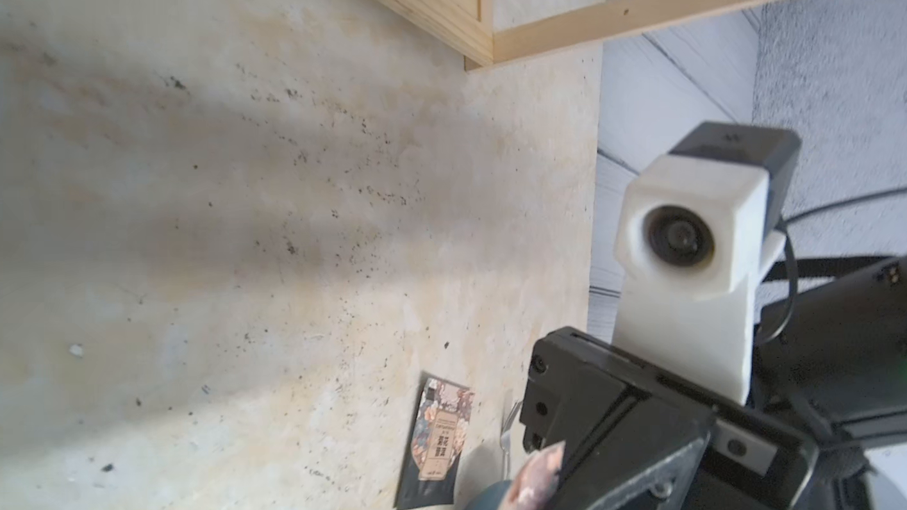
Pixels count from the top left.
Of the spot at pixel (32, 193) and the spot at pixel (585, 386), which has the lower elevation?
spot at pixel (32, 193)
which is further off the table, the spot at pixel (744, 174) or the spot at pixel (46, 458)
spot at pixel (744, 174)
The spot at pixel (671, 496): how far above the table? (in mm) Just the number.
166
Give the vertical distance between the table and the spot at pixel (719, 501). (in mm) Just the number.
179
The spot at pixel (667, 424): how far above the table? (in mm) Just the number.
163
